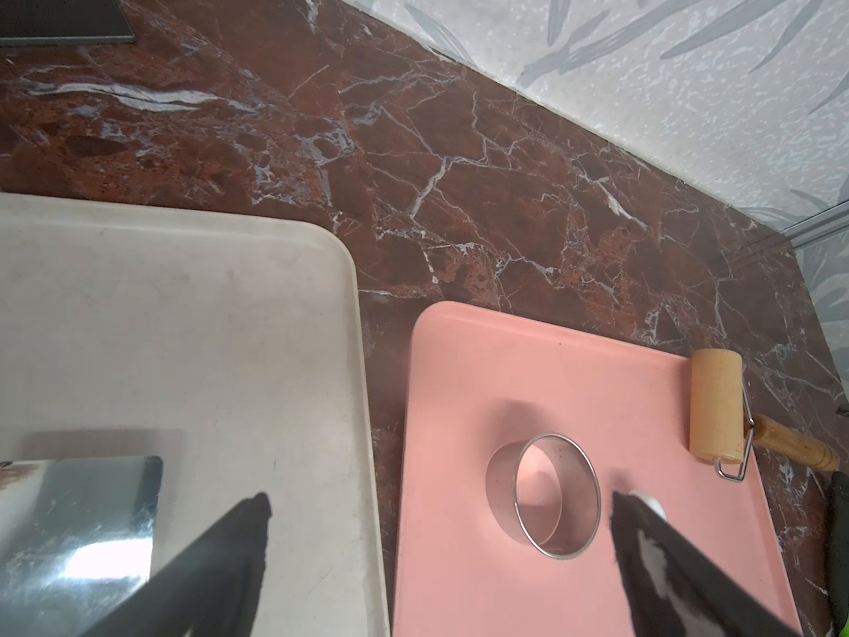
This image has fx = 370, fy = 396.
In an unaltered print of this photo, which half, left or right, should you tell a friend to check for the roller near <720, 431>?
Right
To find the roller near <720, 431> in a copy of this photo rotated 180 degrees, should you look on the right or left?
Left
